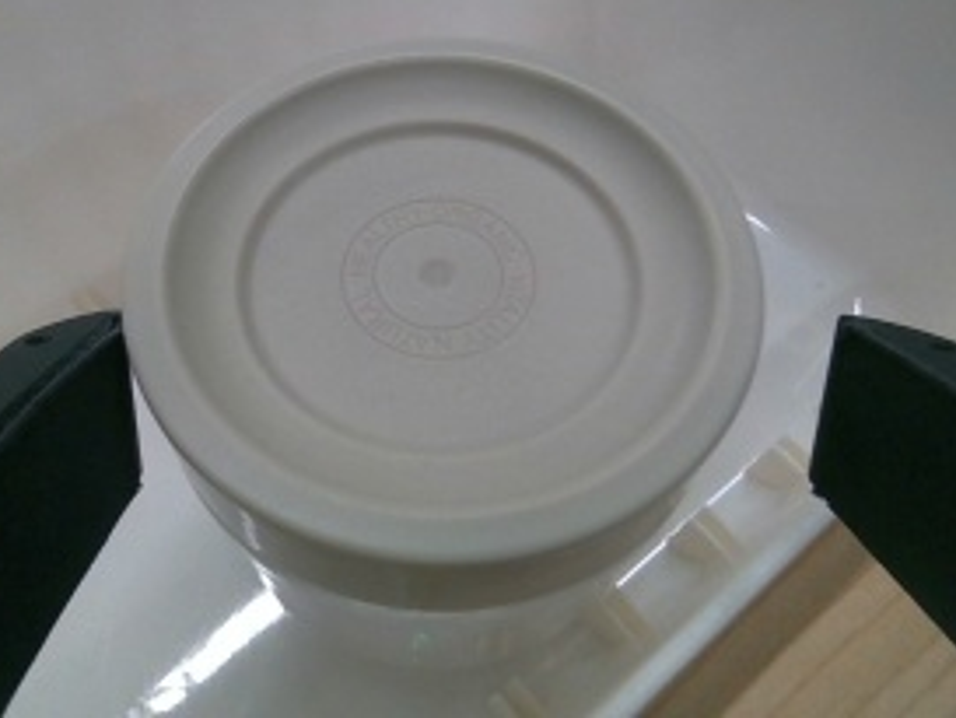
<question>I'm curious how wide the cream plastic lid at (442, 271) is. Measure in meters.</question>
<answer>It measures about 0.072 m.</answer>
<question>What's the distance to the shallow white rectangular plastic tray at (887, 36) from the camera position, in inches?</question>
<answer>Maybe 6.3 in.</answer>
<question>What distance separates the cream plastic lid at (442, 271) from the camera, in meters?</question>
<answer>0.098 m, roughly.</answer>
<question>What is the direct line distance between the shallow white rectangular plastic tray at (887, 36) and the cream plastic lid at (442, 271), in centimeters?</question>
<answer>12.6 cm or so.</answer>
